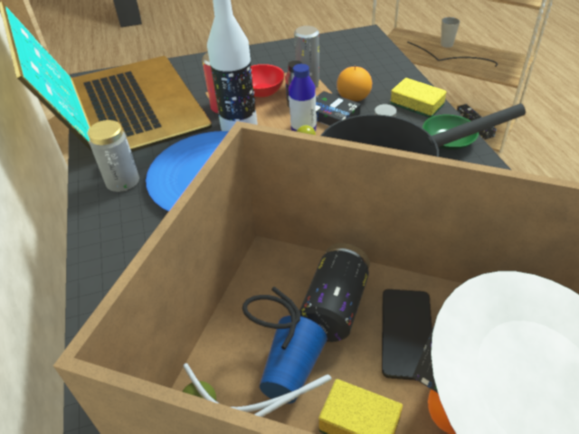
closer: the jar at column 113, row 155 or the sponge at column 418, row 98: the jar
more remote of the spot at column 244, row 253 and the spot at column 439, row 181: the spot at column 244, row 253
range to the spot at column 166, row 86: 1231 mm
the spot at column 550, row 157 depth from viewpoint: 1939 mm
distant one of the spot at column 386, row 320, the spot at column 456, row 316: the spot at column 386, row 320
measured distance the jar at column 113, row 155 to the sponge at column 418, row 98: 619 mm
